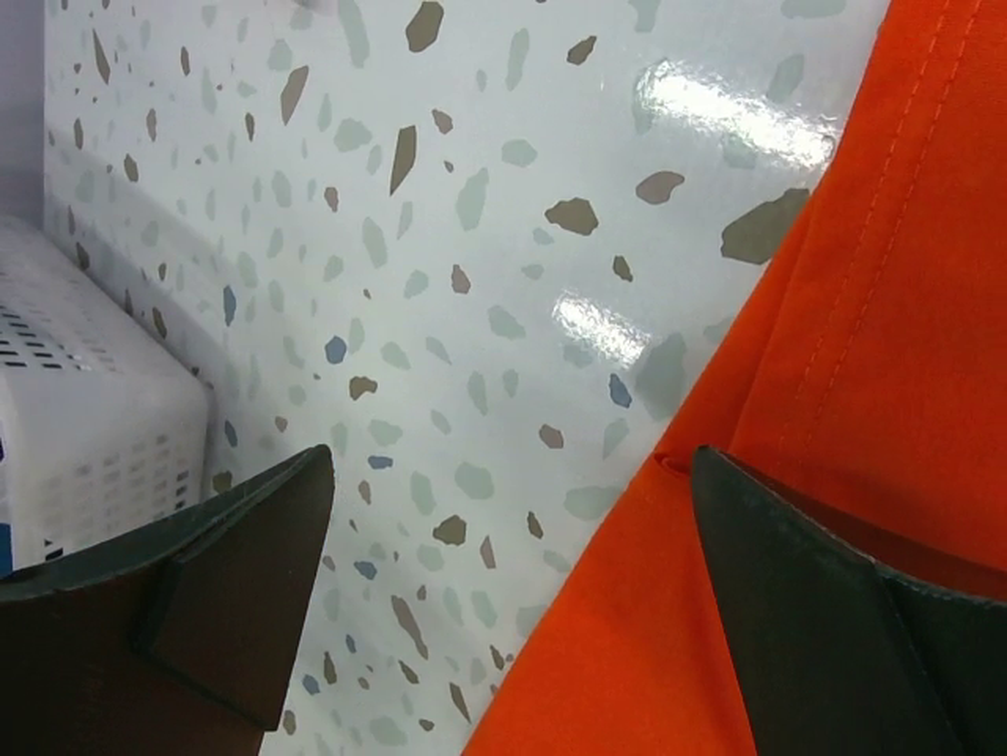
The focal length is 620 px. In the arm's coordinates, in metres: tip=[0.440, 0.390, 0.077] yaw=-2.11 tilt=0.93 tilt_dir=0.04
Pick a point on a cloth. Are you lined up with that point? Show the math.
Cloth: pixel (880, 394)
Going straight down, the gripper lands at: (622, 423)
Gap right in the picture ≈ 0.072 m
Gap up in the picture ≈ 0.018 m
Picture right, in the arm's axes = (cos(yaw), sin(yaw)) = (cos(-2.11), sin(-2.11)) = (-0.513, -0.858)
Picture up, in the arm's axes = (-sin(yaw), cos(yaw)) = (0.858, -0.513)
Move = gap right · picture right + gap up · picture up = 0.072 · (-0.513, -0.858) + 0.018 · (0.858, -0.513) = (-0.021, -0.071) m
Target = tip + move = (0.440, 0.390) + (-0.021, -0.071) = (0.419, 0.319) m
Distance to move = √((-0.021)² + (-0.071)²) = 0.074 m
Lined up (within 0.02 m)? 0.074 ≥ 0.02, so no
